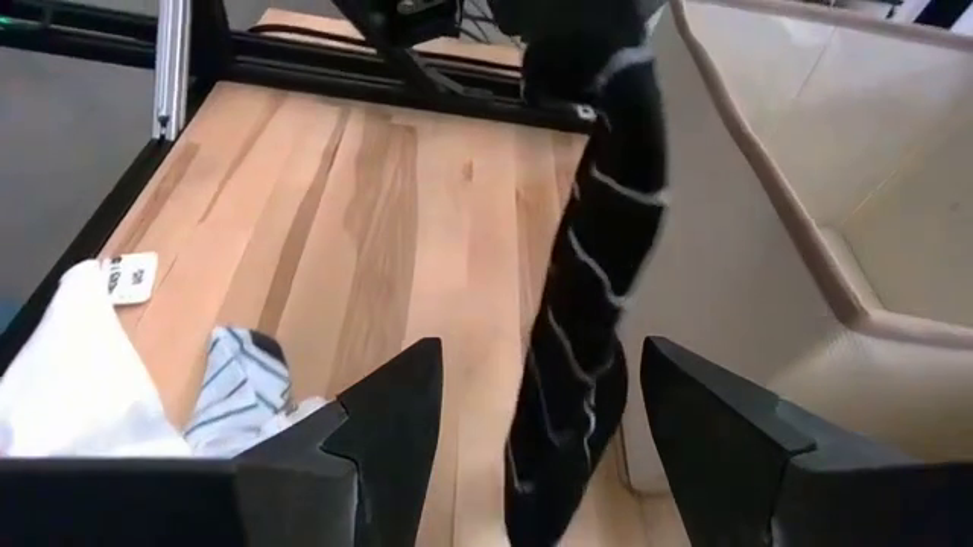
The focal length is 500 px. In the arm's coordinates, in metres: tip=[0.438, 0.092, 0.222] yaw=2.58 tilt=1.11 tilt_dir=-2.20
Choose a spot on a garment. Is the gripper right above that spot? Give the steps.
Garment: pixel (602, 205)
Where the gripper would land: (540, 360)
Gap right in the image ≈ 0.000 m
Gap up in the image ≈ 0.000 m
Image right, in the arm's axes = (cos(yaw), sin(yaw)) = (cos(2.58), sin(2.58)) = (-0.846, 0.533)
Image up, in the arm's axes = (-sin(yaw), cos(yaw)) = (-0.533, -0.846)
Move = gap right × image right + gap up × image up = 0.000 × (-0.846, 0.533) + 0.000 × (-0.533, -0.846) = (0.000, 0.000) m
Target = tip + move = (0.438, 0.092) + (0.000, 0.000) = (0.438, 0.092) m
Distance to move = √(0.000² + 0.000²) = 0.000 m
Lined up (within 0.02 m)? 0.000 < 0.02, so yes
